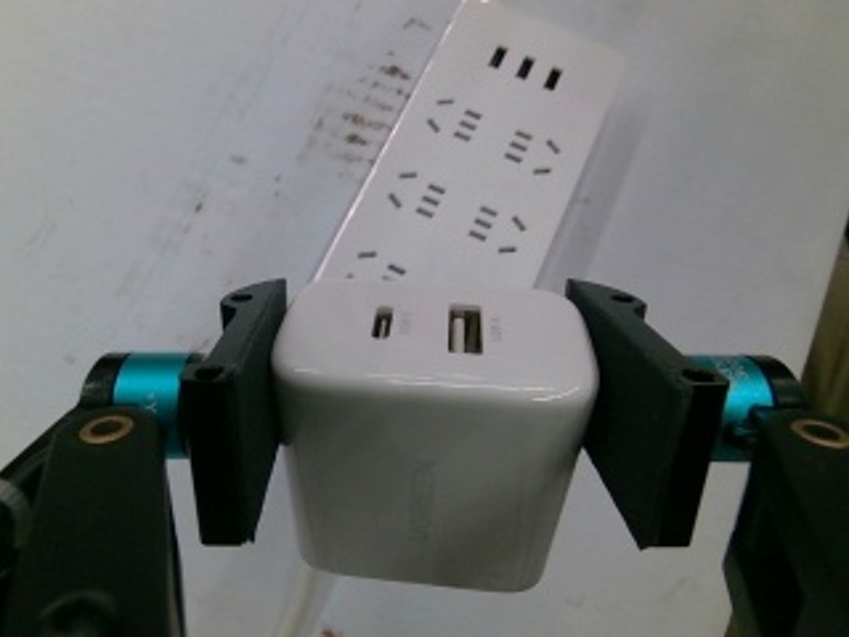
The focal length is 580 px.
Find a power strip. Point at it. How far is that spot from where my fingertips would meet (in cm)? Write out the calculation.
Where the fingertips would meet: at (423, 356), depth ≈ 11.4 cm
Power strip: at (457, 211), depth ≈ 25.5 cm
Ahead = object depth - fingertip depth = 25.5 - 11.4 = 14.1 cm
Right of the fingertips ≈ 2.7 cm
Down from the fingertips ≈ -5.5 cm
Total distance = √(ahead² + right² + down²) = √(14.1² + 2.7² + (-5.5)²) = 15.4 cm
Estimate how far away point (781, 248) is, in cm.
28.1
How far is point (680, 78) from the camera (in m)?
0.30
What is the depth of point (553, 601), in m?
0.24
